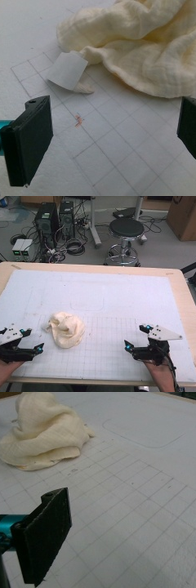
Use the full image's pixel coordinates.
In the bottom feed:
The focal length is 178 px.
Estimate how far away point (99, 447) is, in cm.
28.2
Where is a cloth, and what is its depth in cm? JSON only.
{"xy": [43, 434], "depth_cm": 23.2}
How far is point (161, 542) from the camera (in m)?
0.16
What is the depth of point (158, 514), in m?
0.18
